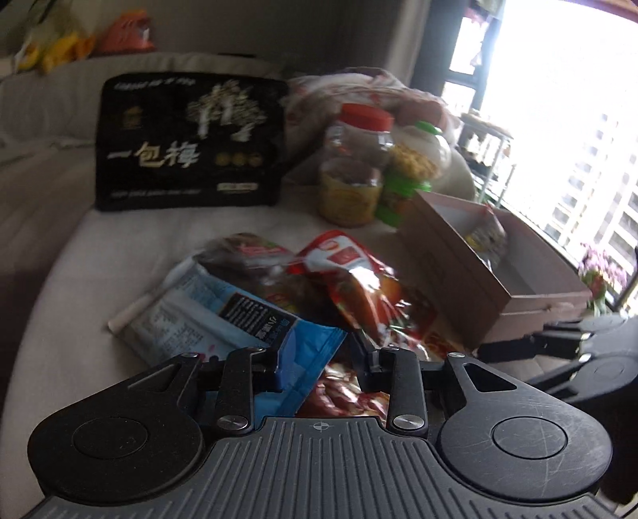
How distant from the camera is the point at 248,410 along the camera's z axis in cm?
6.6

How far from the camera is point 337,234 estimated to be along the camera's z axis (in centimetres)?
28.5

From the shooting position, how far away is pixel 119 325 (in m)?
0.184

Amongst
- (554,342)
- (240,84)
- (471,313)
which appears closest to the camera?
(554,342)

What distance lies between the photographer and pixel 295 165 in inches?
16.96

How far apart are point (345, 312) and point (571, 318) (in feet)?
0.973

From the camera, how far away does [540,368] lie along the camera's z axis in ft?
0.777

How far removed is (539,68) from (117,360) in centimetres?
303.6

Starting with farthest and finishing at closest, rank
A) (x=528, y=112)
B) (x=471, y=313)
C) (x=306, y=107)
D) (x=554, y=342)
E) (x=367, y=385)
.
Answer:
(x=528, y=112) > (x=306, y=107) > (x=471, y=313) > (x=554, y=342) > (x=367, y=385)

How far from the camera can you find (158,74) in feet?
0.828

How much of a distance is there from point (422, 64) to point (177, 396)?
45.75 inches

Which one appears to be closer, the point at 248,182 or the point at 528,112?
the point at 248,182

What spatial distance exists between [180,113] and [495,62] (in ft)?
9.881

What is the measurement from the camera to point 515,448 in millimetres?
45

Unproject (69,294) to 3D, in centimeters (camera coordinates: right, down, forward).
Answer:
(-21.6, 2.7, 18.8)

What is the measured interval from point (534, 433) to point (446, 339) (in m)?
0.192

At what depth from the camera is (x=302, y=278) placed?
0.220m

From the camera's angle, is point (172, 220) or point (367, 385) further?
point (172, 220)

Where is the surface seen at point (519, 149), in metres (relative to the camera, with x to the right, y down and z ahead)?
(1.681, -0.965, 1.966)

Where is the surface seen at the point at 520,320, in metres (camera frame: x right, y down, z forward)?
(0.189, 0.053, 0.232)

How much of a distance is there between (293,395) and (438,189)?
45.6 centimetres

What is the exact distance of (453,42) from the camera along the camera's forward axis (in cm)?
83.0

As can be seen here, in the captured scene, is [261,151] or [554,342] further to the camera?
[261,151]
